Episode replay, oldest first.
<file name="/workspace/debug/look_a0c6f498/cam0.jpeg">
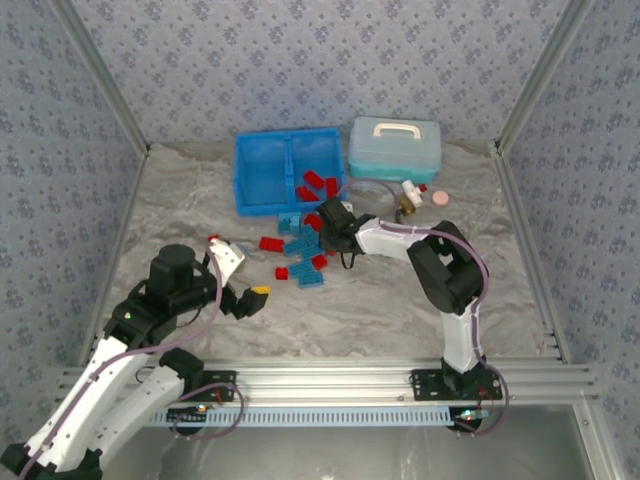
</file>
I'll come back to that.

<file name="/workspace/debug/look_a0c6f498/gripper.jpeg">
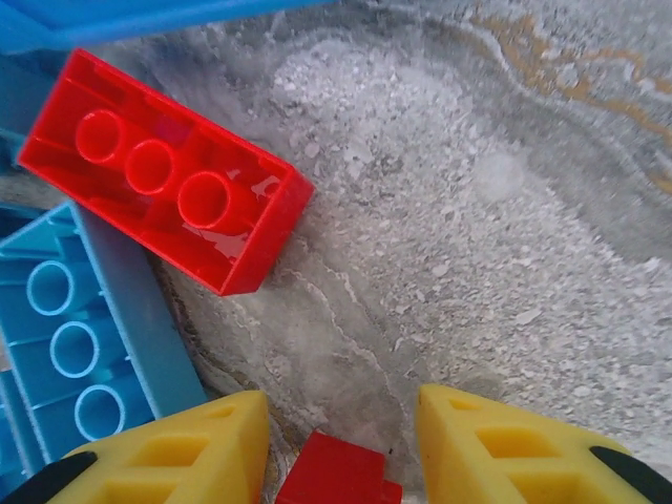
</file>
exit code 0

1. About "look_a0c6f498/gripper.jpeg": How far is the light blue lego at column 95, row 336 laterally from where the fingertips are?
Approximately 2.2 inches to the left.
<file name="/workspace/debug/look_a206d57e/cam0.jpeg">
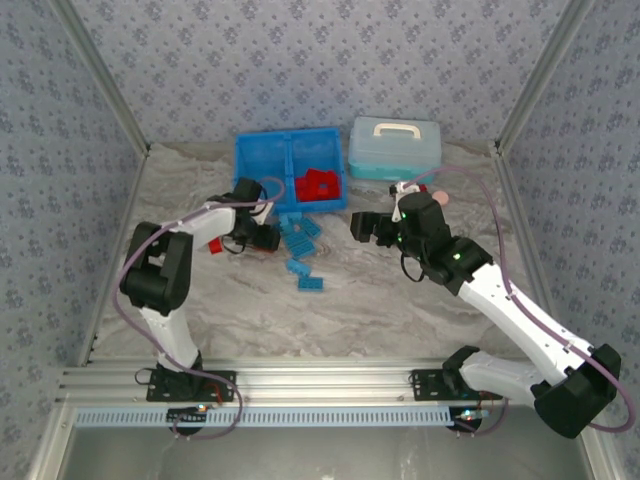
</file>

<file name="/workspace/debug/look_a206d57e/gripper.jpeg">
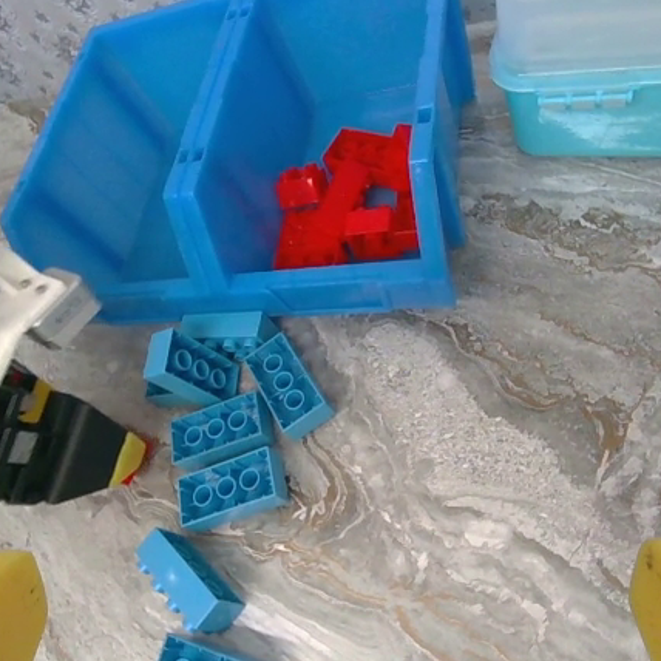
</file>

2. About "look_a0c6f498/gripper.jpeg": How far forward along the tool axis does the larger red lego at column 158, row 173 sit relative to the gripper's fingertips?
1.0 inches from the fingertips.
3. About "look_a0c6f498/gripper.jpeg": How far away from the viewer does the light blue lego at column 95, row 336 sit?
3.7 inches or so.
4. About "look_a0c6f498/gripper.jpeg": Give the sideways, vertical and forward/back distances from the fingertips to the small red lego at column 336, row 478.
0.1 inches to the left, 0.4 inches down and 0.4 inches back to get there.
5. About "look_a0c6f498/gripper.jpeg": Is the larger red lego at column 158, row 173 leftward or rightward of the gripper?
Left!
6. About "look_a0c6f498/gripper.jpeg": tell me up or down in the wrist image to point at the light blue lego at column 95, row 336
Go up to aim at the light blue lego at column 95, row 336.
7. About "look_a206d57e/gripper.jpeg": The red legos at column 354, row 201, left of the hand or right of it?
My answer: right.
